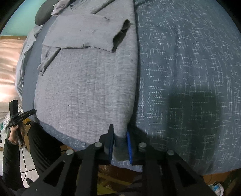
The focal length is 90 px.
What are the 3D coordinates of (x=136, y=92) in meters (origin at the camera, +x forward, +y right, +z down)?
(0.121, 0.022, -0.014)

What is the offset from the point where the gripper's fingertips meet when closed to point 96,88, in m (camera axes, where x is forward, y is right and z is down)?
(0.019, -0.040, -0.060)

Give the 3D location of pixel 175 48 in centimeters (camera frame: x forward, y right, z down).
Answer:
(9.6, 7.9, -7.8)

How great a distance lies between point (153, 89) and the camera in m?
0.110

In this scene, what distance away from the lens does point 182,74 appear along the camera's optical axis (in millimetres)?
92

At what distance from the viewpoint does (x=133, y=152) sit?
0.070 m

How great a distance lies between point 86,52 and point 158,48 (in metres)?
0.144

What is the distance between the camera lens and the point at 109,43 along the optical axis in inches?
5.37

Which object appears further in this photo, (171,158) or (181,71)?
(181,71)

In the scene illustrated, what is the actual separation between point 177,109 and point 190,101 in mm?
19

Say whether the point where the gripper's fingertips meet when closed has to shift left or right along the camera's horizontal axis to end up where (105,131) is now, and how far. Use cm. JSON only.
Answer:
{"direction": "left", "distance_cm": 2.4}

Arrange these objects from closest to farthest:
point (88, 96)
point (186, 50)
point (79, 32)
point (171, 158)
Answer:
1. point (171, 158)
2. point (186, 50)
3. point (88, 96)
4. point (79, 32)

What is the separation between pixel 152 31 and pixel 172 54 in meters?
0.057

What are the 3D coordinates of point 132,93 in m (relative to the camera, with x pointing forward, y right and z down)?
(0.115, 0.016, -0.012)

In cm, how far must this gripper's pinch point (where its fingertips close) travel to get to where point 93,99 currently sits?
6.5

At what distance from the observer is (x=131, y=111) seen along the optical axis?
0.115m

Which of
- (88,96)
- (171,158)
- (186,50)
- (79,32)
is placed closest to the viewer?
(171,158)

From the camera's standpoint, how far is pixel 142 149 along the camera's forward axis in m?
0.071

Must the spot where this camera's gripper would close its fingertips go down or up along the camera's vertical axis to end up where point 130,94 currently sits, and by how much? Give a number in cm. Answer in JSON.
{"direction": "up", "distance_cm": 4.8}

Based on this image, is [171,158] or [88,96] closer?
[171,158]

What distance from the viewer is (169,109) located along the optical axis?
0.099 meters

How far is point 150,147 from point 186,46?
0.454 feet

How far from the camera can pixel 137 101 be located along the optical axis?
11.9 cm

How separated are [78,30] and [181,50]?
0.263m

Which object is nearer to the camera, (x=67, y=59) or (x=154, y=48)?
(x=154, y=48)

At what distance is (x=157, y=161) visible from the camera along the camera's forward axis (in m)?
0.054

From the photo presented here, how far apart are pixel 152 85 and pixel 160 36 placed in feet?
0.279
